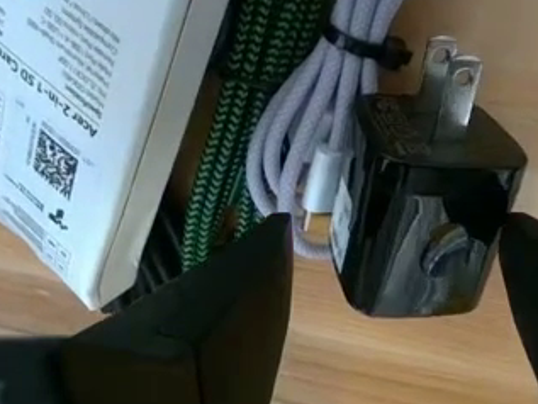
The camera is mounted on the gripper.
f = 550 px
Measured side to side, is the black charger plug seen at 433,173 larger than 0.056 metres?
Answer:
no
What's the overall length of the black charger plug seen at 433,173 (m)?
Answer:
0.053 metres
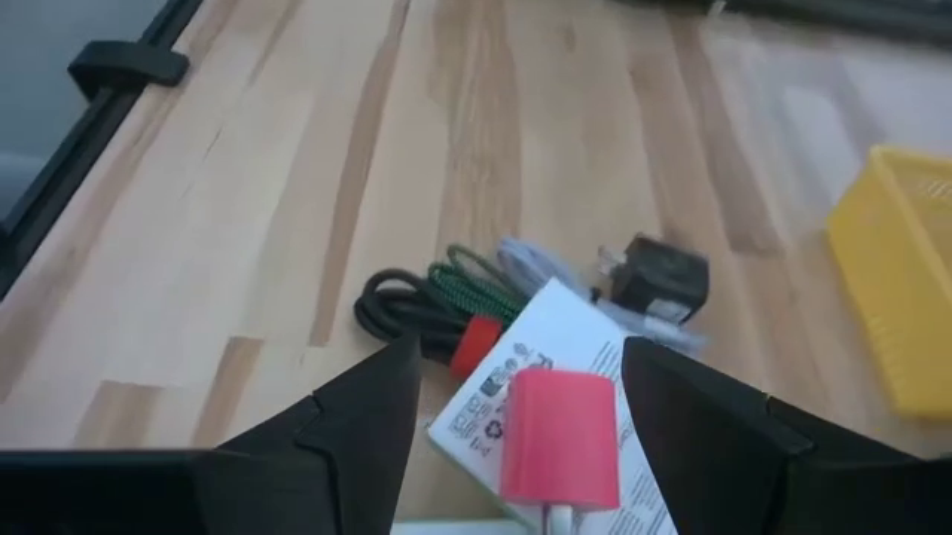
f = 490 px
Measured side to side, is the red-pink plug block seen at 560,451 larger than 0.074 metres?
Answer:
no
